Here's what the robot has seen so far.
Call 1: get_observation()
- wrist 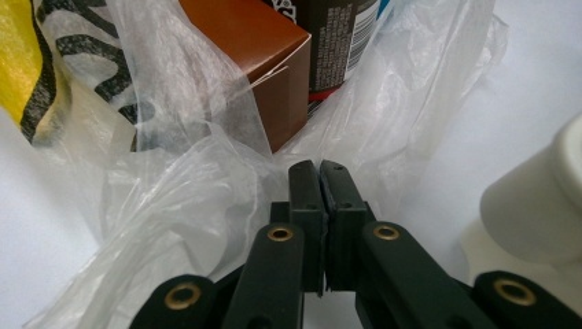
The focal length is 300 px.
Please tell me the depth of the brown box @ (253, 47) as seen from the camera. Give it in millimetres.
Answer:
95
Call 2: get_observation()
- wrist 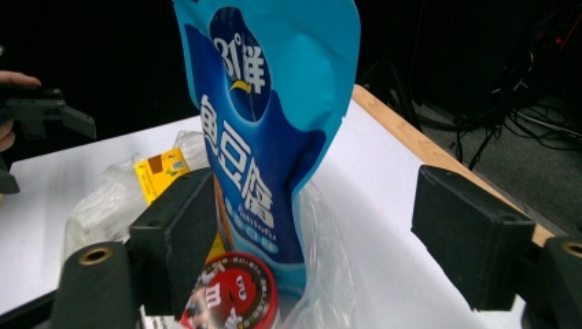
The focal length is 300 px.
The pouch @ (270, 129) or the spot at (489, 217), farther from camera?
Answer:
pouch @ (270, 129)
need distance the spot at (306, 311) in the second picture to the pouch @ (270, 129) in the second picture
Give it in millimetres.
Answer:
127
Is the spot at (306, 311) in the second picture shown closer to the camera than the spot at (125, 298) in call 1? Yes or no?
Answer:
no
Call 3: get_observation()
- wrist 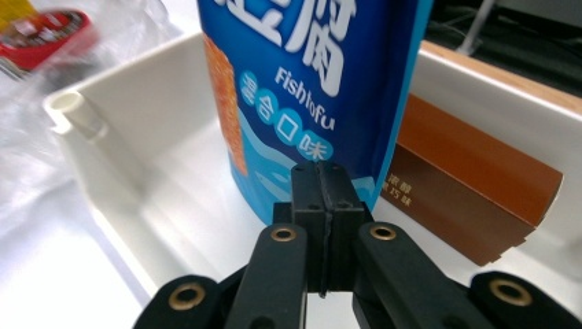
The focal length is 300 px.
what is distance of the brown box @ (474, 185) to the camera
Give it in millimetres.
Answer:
159
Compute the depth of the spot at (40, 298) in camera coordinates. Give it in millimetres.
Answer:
179
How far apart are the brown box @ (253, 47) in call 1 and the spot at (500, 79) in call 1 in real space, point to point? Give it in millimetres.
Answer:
143
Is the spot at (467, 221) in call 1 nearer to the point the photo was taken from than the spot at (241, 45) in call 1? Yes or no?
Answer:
no
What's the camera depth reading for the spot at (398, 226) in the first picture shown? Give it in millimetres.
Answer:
71
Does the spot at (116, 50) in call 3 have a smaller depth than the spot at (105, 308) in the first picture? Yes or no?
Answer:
no
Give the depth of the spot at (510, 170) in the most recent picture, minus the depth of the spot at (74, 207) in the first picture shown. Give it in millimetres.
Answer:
42
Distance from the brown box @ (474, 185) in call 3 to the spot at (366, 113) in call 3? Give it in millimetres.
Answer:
93
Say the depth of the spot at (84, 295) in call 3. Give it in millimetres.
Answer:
180
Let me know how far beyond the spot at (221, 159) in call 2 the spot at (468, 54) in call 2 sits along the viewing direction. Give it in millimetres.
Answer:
1151
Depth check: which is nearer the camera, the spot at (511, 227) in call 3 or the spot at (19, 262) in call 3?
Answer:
spot at (511, 227) in call 3
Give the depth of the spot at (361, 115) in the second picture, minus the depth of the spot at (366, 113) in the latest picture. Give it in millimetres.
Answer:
364
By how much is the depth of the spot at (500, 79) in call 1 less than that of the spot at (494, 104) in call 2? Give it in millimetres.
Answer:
1312
